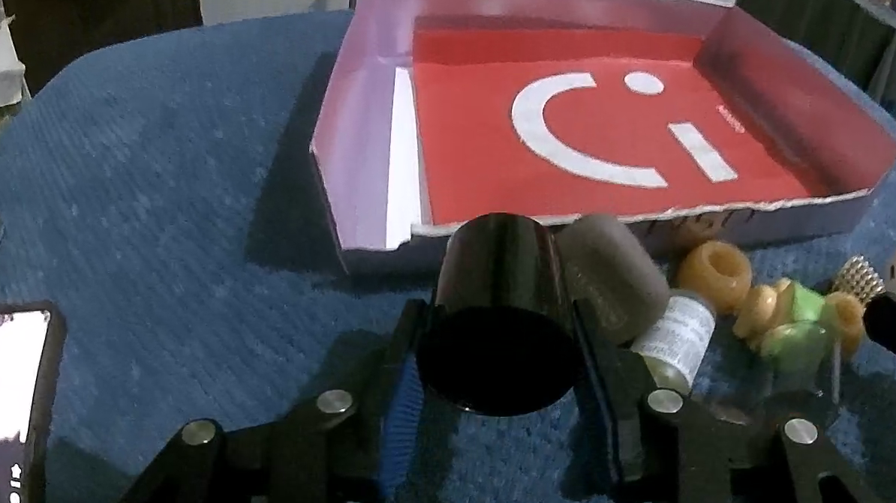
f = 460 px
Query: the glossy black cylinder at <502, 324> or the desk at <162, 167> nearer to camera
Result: The glossy black cylinder.
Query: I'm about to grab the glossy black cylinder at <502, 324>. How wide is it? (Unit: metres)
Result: 0.032m.
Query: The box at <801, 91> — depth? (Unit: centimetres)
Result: 28.6cm.
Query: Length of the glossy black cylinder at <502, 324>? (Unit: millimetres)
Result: 51mm.
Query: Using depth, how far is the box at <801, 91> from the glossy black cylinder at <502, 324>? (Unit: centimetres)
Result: 31.5cm.
